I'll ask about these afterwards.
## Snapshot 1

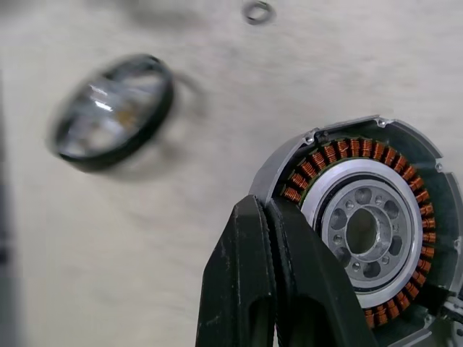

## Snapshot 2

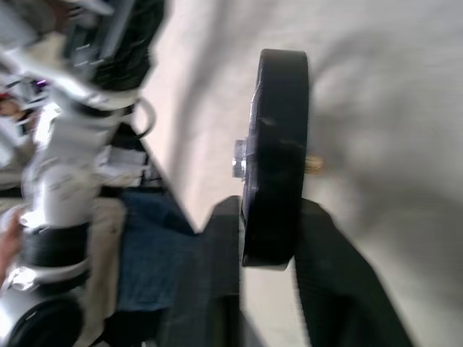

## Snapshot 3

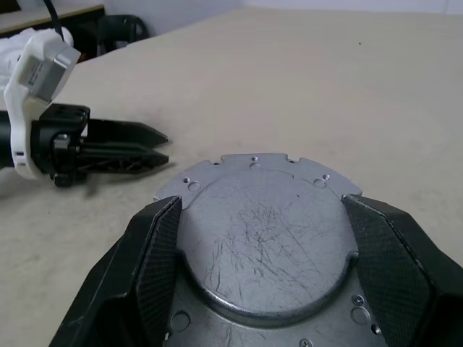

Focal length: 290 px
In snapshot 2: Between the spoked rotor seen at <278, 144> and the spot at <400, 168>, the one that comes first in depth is the spoked rotor seen at <278, 144>.
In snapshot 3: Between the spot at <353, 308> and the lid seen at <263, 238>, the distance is 1.3 inches.
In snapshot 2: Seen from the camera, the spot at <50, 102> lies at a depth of 9.2 inches.
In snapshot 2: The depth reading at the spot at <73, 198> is 10.4 inches.
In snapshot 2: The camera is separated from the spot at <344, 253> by 2.6 inches.
